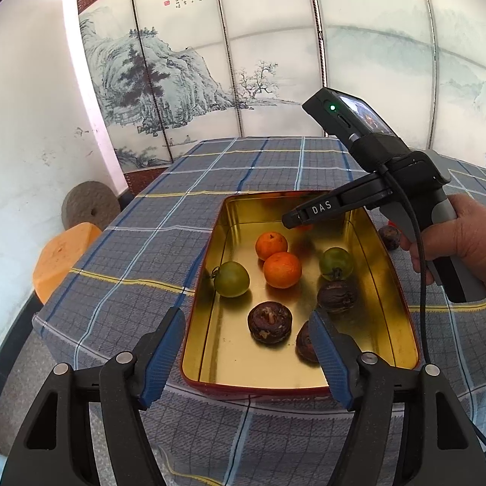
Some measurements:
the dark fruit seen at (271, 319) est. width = 3.9 cm
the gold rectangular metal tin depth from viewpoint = 19.5 cm
